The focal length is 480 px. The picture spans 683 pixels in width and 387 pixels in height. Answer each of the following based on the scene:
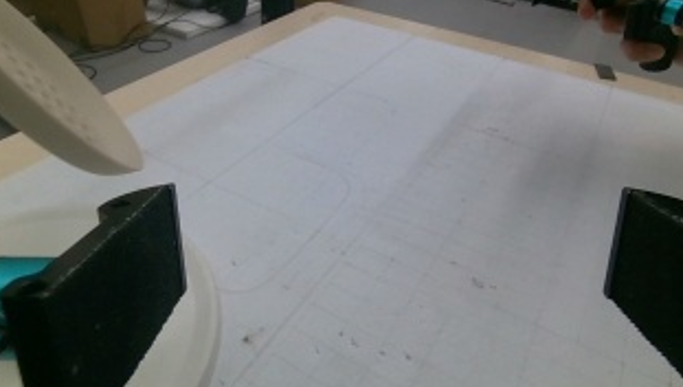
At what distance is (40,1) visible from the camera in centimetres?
209.9

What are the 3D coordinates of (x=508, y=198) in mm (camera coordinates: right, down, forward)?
(132, 4, 376)

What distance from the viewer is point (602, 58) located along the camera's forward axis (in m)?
2.29

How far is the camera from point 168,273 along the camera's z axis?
8.8 cm

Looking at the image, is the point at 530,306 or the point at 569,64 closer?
the point at 530,306

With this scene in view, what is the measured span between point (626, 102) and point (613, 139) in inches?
4.02

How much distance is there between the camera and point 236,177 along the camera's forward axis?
380 millimetres

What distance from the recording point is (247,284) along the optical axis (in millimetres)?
296

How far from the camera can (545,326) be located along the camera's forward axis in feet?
0.93

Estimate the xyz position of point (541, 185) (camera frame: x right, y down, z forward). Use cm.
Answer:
(16.6, -0.7, 39.3)

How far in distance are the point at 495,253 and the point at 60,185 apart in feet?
1.06

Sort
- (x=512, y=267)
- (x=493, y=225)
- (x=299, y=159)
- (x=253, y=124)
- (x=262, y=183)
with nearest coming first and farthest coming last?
1. (x=512, y=267)
2. (x=493, y=225)
3. (x=262, y=183)
4. (x=299, y=159)
5. (x=253, y=124)

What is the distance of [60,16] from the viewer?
205.3cm

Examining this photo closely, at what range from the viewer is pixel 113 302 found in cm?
7.1

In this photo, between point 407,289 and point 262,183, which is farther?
point 262,183

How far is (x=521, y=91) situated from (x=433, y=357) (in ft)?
1.21

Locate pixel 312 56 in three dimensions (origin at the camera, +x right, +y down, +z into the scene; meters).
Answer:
(-0.034, -0.166, 0.573)

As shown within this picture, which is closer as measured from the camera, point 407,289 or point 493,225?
point 407,289

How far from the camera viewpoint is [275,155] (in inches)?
15.99

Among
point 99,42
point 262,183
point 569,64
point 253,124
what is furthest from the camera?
point 99,42

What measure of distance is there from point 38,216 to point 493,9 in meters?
2.92

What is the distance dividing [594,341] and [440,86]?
327 mm

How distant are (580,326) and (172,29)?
2299 mm
